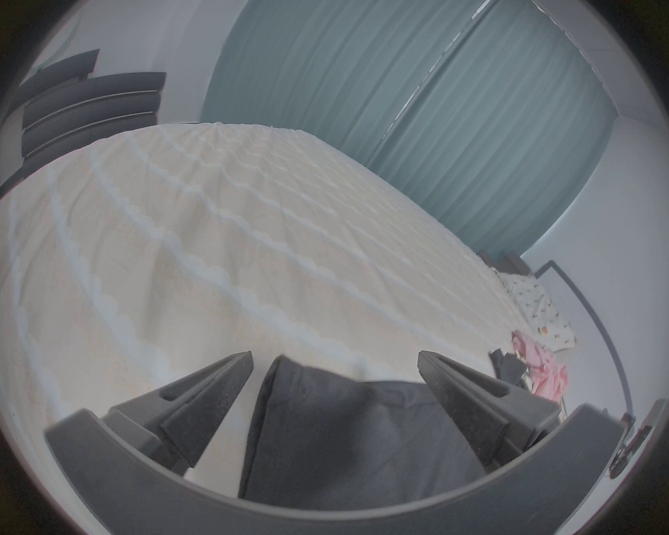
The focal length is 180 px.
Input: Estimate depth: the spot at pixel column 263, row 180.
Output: The spot at pixel column 263, row 180 sits about 0.283 metres away.
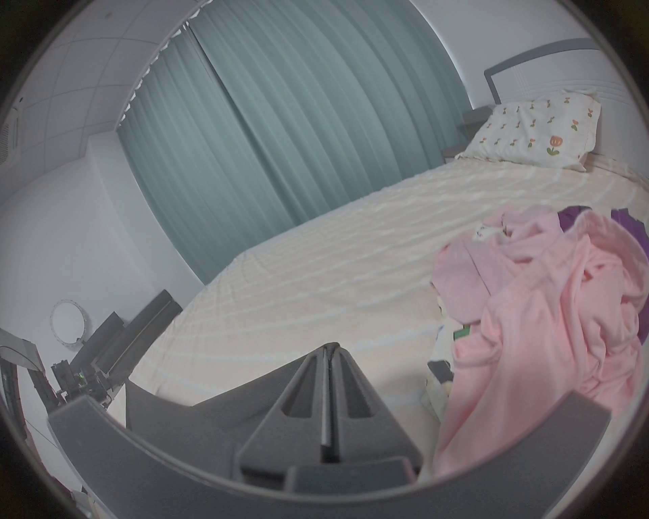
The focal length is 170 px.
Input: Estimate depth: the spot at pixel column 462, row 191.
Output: The spot at pixel column 462, row 191 sits about 0.417 metres away.
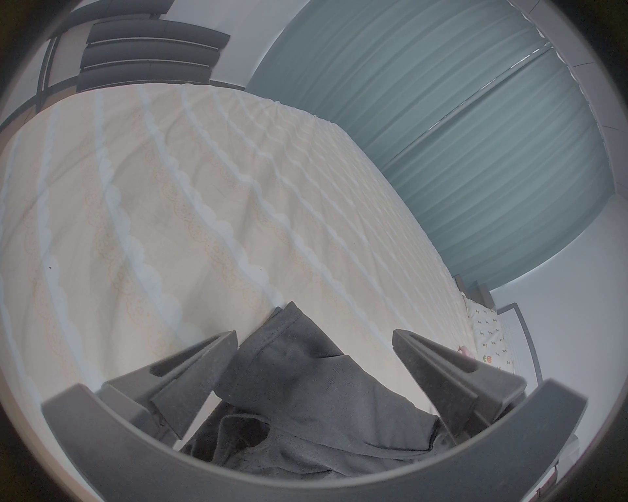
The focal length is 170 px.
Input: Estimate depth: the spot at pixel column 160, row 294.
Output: The spot at pixel column 160, row 294 sits about 0.096 metres away.
